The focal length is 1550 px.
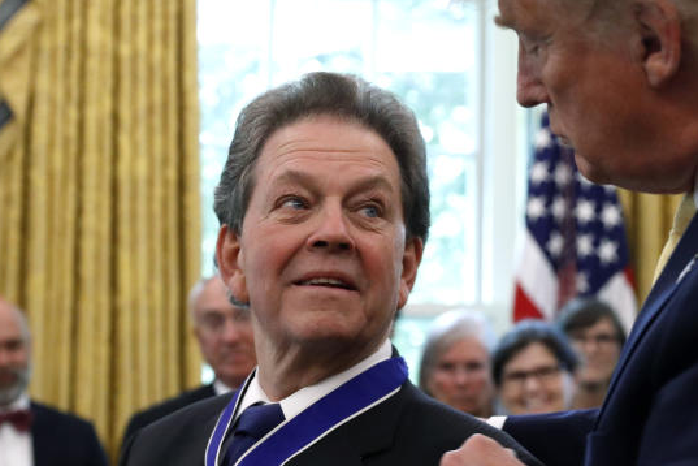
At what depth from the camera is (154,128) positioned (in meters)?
6.77

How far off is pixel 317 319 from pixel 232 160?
0.34 m

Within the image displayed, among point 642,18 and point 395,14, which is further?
point 395,14

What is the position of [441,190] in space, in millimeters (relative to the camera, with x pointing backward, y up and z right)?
(-7692, 209, 457)

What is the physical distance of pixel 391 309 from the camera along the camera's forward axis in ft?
7.24

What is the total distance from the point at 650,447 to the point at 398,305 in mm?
817

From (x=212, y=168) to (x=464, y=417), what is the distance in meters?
5.43

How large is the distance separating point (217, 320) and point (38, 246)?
1.31 meters

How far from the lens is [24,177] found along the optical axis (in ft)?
21.8

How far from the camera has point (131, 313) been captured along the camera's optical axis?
21.6ft

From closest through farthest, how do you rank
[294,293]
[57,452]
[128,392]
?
[294,293]
[57,452]
[128,392]

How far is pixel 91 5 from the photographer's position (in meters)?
6.74

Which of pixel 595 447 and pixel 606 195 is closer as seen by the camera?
pixel 595 447

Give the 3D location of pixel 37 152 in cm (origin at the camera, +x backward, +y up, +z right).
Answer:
(-661, 33, -131)

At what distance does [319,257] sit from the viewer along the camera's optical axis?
7.00ft

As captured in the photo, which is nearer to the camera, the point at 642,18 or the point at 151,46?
the point at 642,18

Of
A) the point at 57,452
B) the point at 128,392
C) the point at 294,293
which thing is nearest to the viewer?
the point at 294,293

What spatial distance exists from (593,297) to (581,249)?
0.25 m

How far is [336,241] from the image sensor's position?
2.13 m

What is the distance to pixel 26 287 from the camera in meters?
6.60

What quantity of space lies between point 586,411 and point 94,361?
4634mm

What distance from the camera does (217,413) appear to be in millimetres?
2440

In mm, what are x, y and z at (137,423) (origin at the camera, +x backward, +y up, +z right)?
(-5370, -657, -731)
